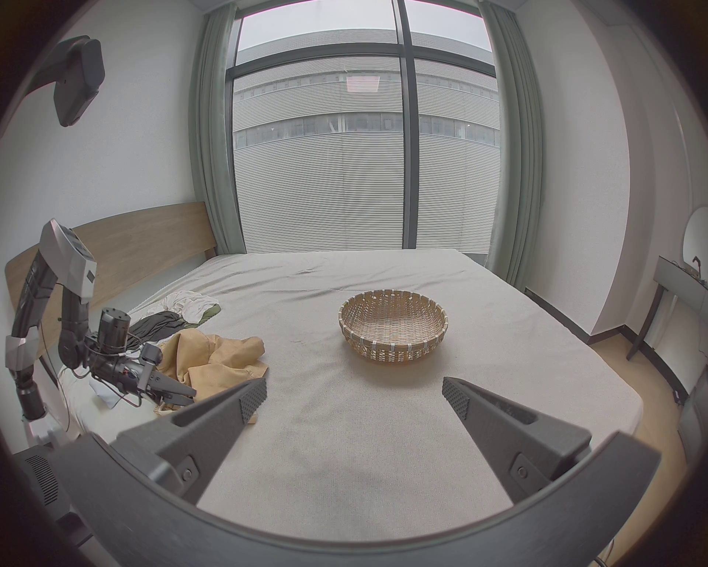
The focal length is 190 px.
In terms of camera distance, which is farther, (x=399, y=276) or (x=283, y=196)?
(x=283, y=196)

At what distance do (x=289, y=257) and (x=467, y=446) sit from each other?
1298mm

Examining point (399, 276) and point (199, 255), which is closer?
point (399, 276)

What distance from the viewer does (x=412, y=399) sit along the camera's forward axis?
322 mm

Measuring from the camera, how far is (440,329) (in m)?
0.437

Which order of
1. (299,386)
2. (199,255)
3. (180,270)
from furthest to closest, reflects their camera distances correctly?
1. (199,255)
2. (180,270)
3. (299,386)

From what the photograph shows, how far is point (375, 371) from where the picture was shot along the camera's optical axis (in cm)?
39.4

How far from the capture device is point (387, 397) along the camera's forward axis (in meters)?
0.333

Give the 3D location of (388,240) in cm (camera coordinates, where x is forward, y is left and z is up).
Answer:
(150.9, -27.9, 34.6)

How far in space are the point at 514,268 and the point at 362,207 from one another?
1331 mm

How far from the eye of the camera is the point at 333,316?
0.608m

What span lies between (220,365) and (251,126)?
1.750m

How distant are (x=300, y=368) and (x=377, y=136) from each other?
1541 millimetres

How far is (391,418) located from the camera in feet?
0.958

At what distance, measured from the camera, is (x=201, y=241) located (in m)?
1.233

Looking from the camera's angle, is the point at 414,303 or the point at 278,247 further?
the point at 278,247

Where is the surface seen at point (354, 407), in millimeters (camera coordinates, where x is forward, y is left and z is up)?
(320, -2, -230)

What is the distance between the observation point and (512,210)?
43.96 inches

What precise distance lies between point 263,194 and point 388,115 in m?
1.149

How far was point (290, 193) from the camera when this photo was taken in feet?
4.470

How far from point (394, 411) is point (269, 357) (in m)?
0.325

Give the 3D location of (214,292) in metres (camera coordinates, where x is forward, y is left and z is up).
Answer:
(0.794, 0.667, -0.040)

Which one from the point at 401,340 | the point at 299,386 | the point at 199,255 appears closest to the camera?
the point at 299,386
